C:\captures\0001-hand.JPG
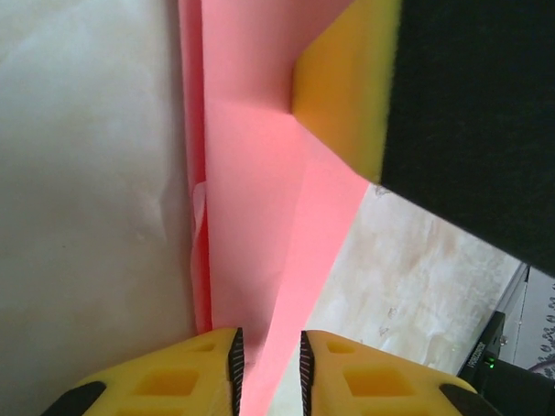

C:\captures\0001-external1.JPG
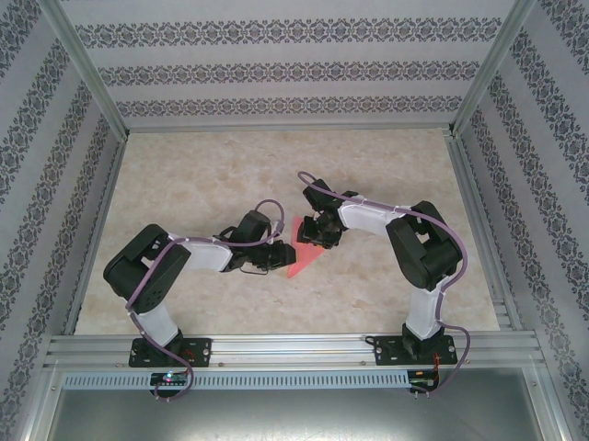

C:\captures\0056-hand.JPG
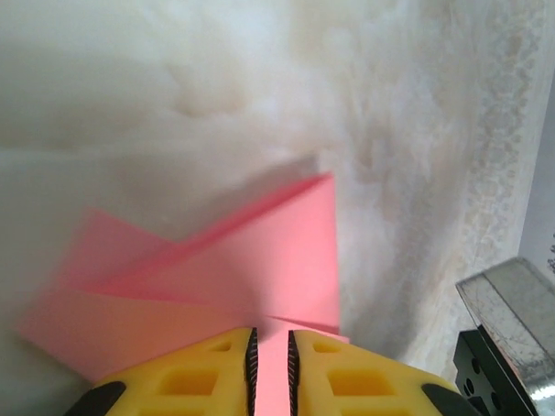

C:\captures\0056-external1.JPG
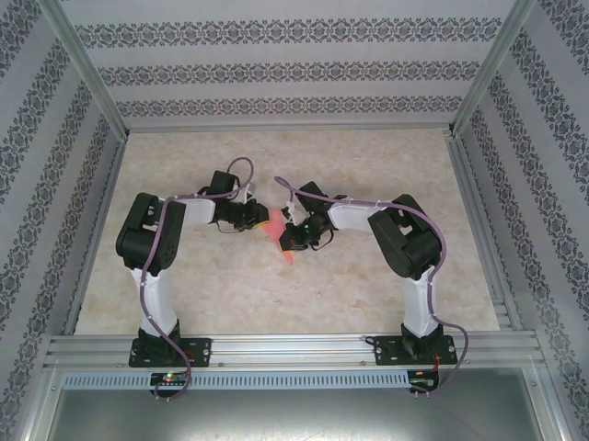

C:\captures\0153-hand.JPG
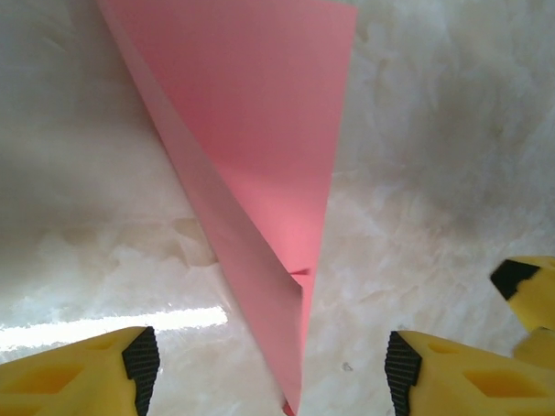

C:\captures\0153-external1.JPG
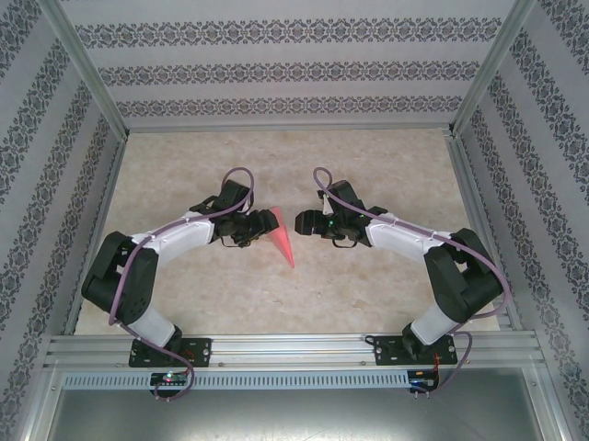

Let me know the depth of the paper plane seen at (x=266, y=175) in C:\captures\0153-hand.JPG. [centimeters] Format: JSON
{"value_cm": 15.2}

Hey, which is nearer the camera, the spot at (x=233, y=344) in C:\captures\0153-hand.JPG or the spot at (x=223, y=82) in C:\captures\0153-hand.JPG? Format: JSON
{"value": "spot at (x=223, y=82) in C:\\captures\\0153-hand.JPG"}

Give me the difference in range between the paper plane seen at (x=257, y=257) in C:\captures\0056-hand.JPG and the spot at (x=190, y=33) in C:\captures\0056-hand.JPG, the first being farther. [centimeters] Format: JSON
{"value_cm": 2.3}

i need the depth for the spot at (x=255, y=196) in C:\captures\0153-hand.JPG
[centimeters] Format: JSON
{"value_cm": 15.1}

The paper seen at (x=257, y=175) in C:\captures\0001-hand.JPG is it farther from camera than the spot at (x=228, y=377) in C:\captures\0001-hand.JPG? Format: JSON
{"value": true}

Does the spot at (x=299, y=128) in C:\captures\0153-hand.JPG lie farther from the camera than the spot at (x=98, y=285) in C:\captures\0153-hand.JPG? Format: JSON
{"value": true}

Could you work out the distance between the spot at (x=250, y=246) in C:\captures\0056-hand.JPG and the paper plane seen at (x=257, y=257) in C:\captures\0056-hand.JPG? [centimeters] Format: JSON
{"value_cm": 0.4}

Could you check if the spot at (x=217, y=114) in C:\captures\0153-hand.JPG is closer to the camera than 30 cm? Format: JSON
{"value": true}

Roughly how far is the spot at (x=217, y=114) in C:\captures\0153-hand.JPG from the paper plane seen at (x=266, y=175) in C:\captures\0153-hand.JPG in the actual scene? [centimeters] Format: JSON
{"value_cm": 3.3}

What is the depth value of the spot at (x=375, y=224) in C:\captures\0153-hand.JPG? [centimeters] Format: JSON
{"value_cm": 20.1}

